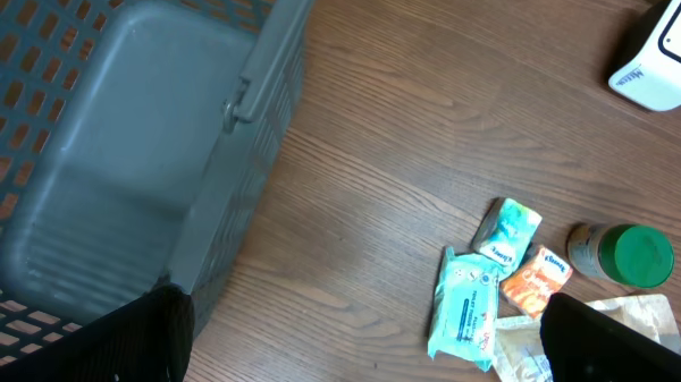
What is the Euclidean distance from the gripper fingertips to the jar at (621, 253)? (Unit: meters)
0.395
Am I, at my fingertips, closer than 0.6 m to the teal plastic packet at (465, 295)? Write 1 for yes and 0 for no.
1
